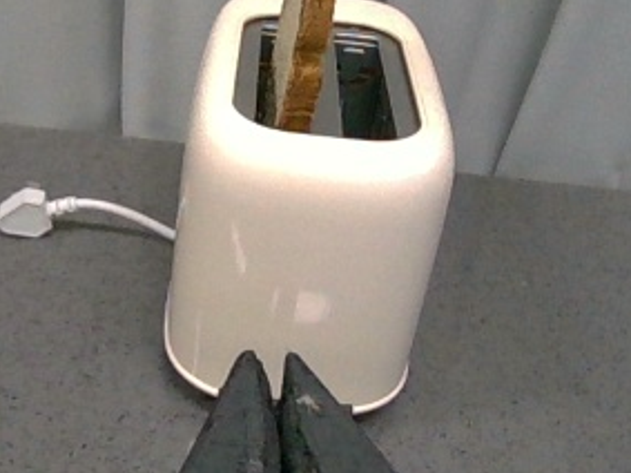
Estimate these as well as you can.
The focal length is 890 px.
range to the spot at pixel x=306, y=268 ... 16.6 in
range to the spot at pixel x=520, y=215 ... 27.6 in
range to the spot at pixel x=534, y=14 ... 26.8 in
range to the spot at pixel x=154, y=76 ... 27.1 in
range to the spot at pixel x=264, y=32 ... 20.5 in
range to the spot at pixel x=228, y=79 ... 17.5 in
